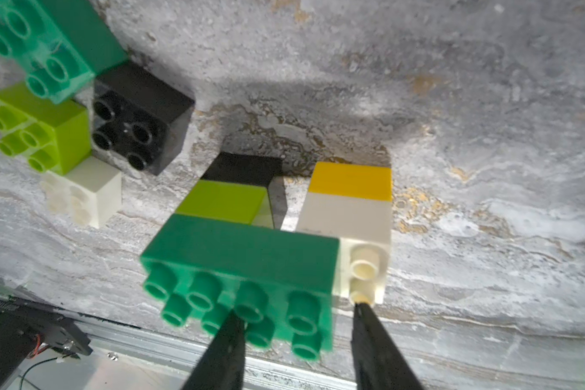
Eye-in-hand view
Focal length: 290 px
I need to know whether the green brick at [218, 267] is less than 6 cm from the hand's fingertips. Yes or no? Yes.
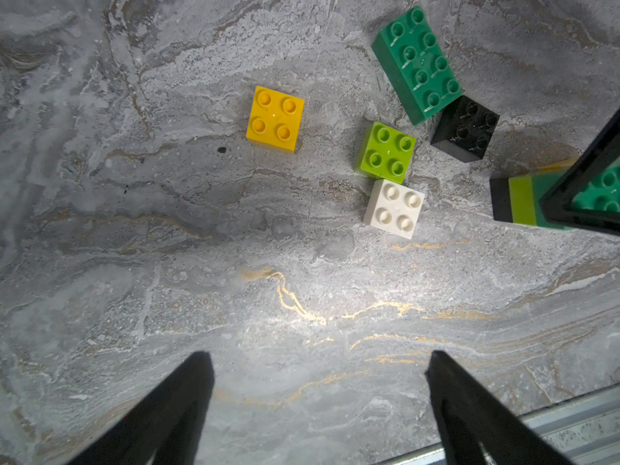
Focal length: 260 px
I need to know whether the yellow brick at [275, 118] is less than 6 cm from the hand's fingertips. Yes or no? No.
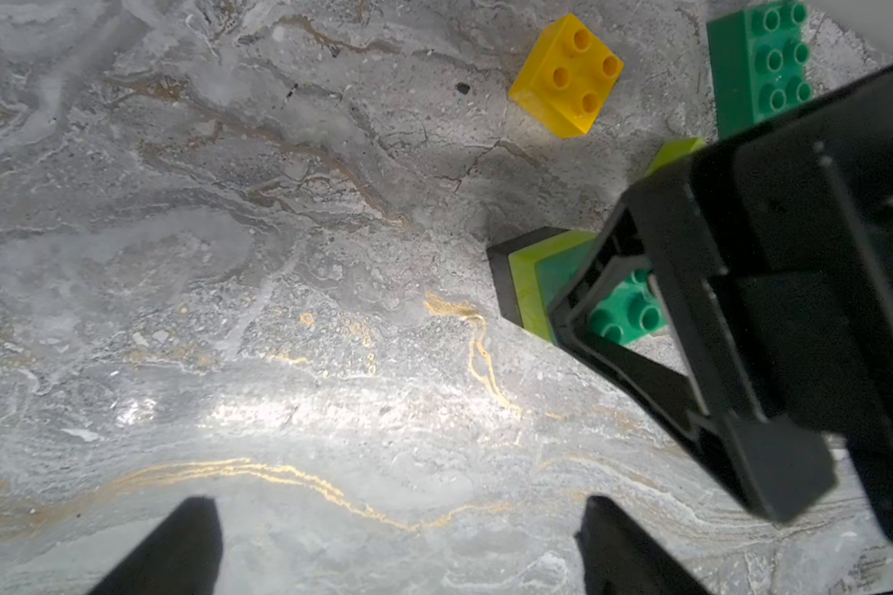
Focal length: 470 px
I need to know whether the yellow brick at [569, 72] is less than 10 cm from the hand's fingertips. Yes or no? No.
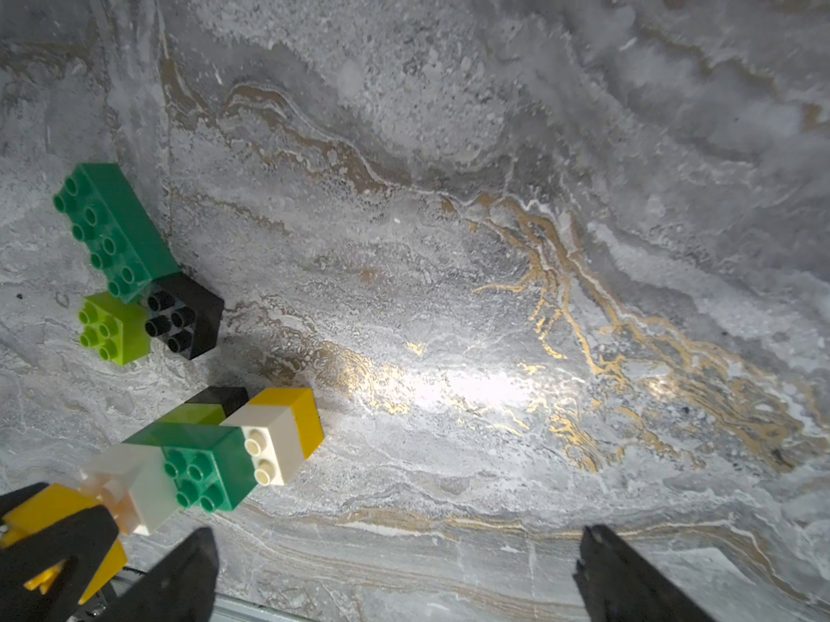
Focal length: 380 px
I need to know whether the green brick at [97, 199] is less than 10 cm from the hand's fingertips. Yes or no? No.
